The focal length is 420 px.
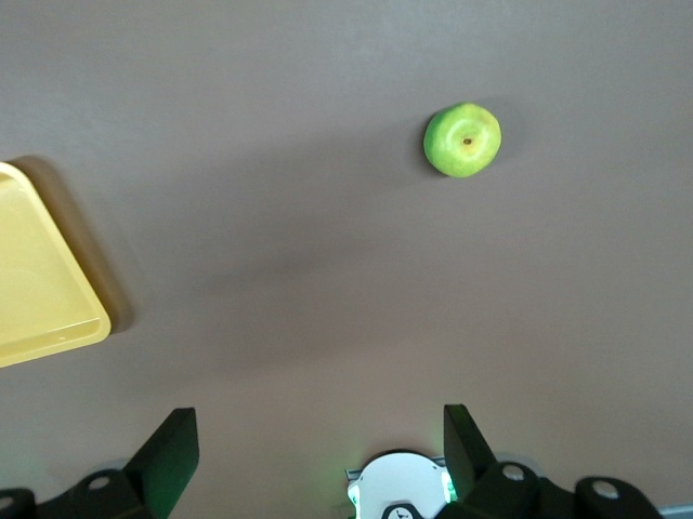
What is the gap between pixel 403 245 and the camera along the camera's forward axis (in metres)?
0.55

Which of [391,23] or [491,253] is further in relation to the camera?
[491,253]

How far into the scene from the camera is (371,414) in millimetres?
669

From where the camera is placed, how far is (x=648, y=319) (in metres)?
0.59

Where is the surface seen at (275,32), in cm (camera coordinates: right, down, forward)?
(-8.1, -25.1, 45.8)

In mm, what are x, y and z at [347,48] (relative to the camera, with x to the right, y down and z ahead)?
(-2, -237, 463)

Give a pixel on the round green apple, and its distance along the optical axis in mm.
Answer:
(462, 140), 439 mm

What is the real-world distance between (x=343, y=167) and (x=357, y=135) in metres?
0.04

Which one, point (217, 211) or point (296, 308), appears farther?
point (296, 308)

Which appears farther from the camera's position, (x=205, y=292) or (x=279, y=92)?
(x=205, y=292)

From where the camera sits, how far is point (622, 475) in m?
0.71

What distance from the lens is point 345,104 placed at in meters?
0.49

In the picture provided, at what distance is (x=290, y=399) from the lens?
660mm

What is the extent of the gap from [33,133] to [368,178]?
1.355 ft

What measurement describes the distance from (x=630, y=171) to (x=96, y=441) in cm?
90.2

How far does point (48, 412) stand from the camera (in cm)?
68.2

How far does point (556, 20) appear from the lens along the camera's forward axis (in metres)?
0.45

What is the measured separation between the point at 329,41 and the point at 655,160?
0.41 m
